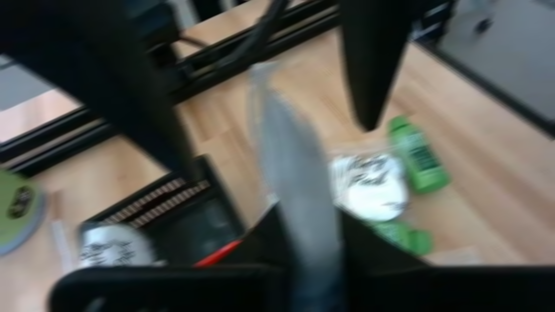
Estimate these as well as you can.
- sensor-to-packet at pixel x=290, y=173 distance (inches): 3.2
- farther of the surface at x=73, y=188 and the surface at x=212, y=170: surface at x=73, y=188
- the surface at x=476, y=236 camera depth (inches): 11.2
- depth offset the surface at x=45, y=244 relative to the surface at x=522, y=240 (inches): 2.8
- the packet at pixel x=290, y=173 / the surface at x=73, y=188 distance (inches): 16.6
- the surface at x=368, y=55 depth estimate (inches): 3.2
